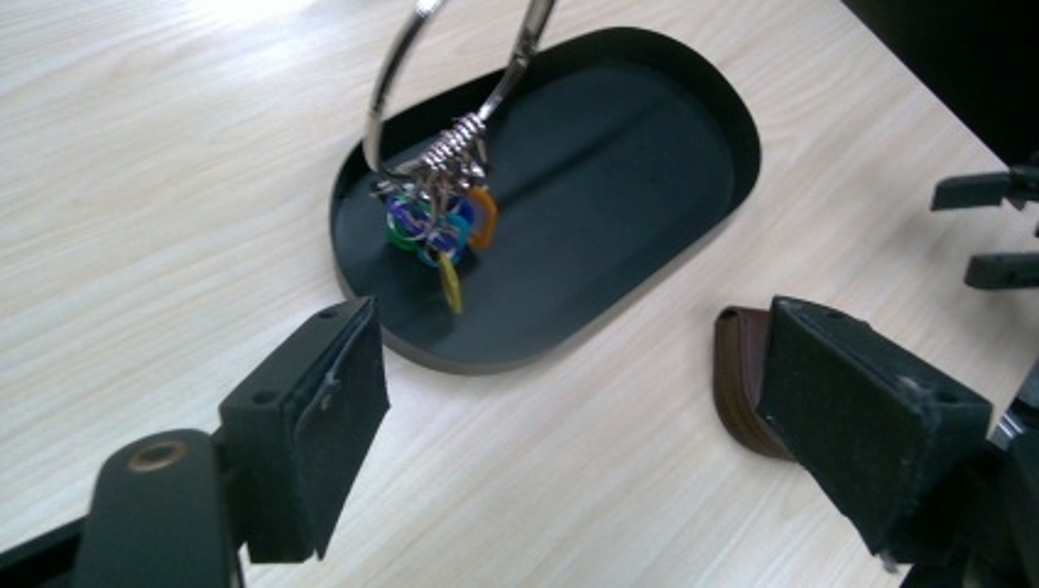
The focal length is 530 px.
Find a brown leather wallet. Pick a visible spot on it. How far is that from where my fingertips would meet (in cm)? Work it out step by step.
Where the fingertips would meet: at (565, 329), depth ≈ 11.4 cm
Brown leather wallet: at (741, 324), depth ≈ 30.3 cm
Ahead = object depth − fingertip depth = 30.3 − 11.4 = 18.9 cm
Right of the fingertips ≈ 11.7 cm
Down from the fingertips ≈ 1.0 cm
Distance = √(ahead² + right² + down²) = √(18.9² + 11.7² + 1.0²) = 22.3 cm
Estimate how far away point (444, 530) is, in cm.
24.9
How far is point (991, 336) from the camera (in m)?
0.39
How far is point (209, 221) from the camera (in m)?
0.27
